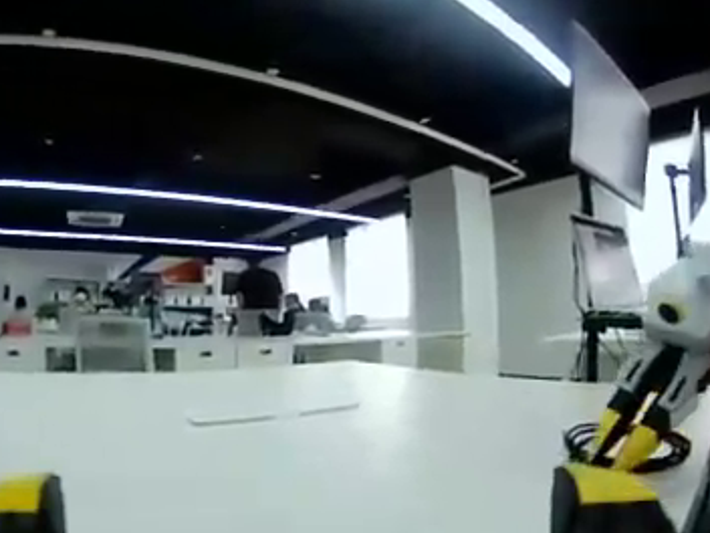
Prompt: Assess if pixel (x=394, y=352) is at a larger distance from the camera than the white table @ (x=154, y=485).
[A] No
[B] Yes
Response: B

Prompt: Check whether pixel (x=450, y=55) lies at a greater depth than pixel (x=551, y=152).
[A] Yes
[B] No
Response: B

Prompt: Give the 3D distance separating the white table @ (x=154, y=485) and pixel (x=450, y=55).
[A] 196 cm
[B] 357 cm
Response: B

Prompt: I want to know how far pixel (x=527, y=3) is from the camera.
[A] 145 cm
[B] 239 cm
Response: B

Prompt: What's the camera depth reading for pixel (x=444, y=376)?
[A] 405 cm
[B] 53 cm
[C] 206 cm
[D] 105 cm
Response: D

Prompt: For the log: distance between pixel (x=527, y=3) and pixel (x=444, y=376)?
[A] 102 cm
[B] 166 cm
[C] 270 cm
Response: C

Prompt: What distance separates pixel (x=563, y=75) from the camera?
[A] 71 cm
[B] 276 cm
[C] 545 cm
[D] 140 cm
Response: B

Prompt: Work out how far pixel (x=394, y=352) is from pixel (x=454, y=277).
[A] 89 cm
[B] 176 cm
[C] 45 cm
[D] 346 cm
Response: B

